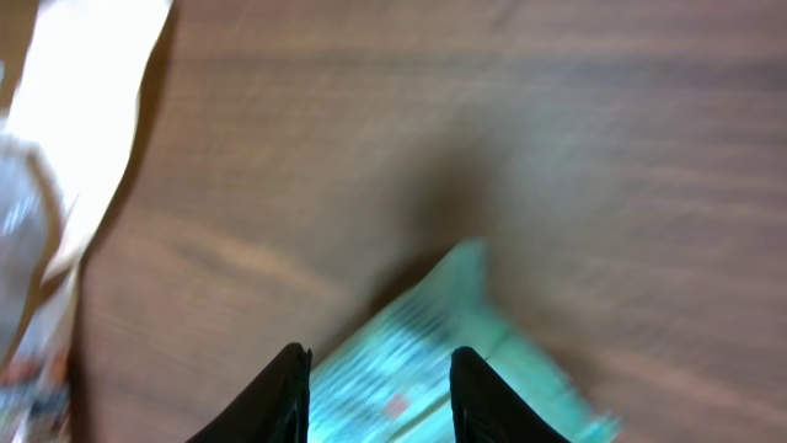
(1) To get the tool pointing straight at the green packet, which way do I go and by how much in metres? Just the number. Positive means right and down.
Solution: [-0.003, 0.045]
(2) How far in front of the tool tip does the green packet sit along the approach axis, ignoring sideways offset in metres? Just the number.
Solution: 0.032
